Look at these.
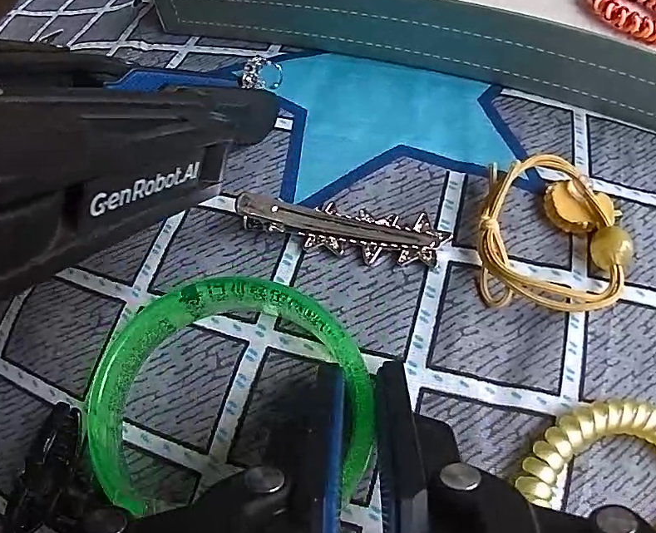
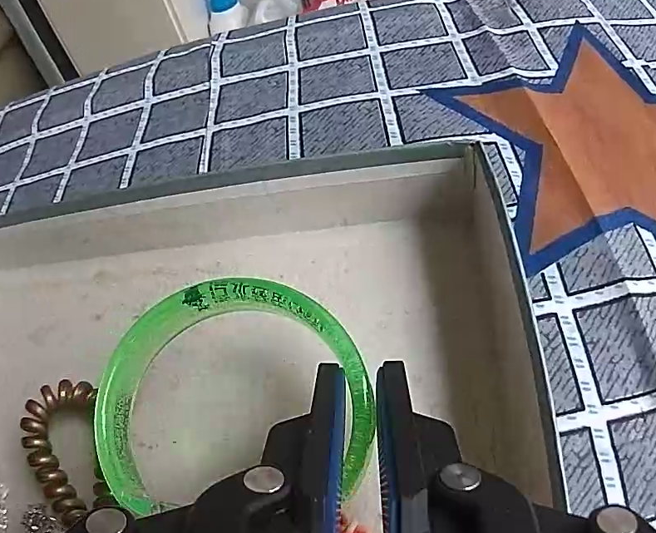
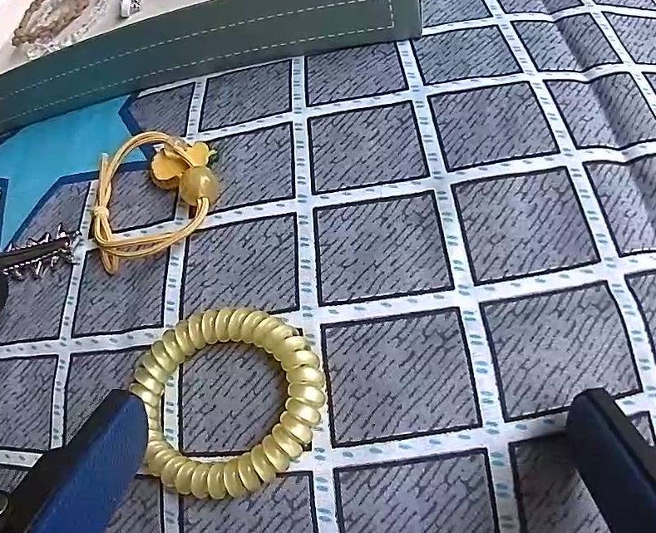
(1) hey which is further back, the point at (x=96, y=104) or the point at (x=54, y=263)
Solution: The point at (x=96, y=104)
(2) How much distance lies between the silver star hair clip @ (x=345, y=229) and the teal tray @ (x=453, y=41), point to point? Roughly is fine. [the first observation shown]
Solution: 86 mm
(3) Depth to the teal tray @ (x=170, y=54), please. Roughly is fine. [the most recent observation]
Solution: 193 mm
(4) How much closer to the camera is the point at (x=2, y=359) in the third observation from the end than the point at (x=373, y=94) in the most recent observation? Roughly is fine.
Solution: 34 mm
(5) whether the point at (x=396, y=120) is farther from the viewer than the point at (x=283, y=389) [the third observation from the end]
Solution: Yes
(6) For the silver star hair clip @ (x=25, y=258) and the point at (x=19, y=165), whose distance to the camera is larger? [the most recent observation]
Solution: The point at (x=19, y=165)
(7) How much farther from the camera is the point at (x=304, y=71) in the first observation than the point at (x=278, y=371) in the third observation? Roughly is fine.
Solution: 61 mm
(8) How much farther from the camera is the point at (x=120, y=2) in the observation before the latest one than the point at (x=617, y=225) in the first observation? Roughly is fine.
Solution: 664 mm
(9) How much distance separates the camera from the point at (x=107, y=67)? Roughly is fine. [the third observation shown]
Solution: 197 mm
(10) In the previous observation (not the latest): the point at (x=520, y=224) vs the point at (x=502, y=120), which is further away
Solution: The point at (x=502, y=120)
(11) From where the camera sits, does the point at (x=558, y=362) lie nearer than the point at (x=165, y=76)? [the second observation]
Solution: Yes
